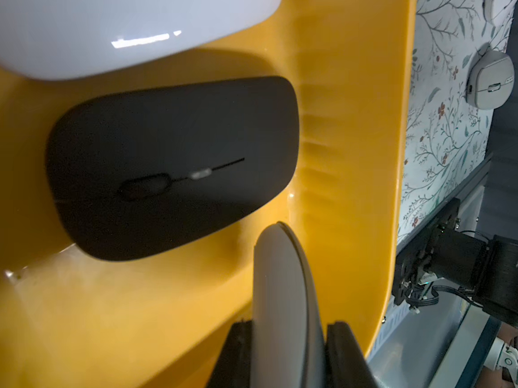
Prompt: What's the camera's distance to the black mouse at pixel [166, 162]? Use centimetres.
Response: about 10.0 centimetres

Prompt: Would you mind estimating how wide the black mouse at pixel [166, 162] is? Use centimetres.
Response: about 5.3 centimetres

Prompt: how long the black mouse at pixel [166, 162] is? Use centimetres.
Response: about 10.0 centimetres

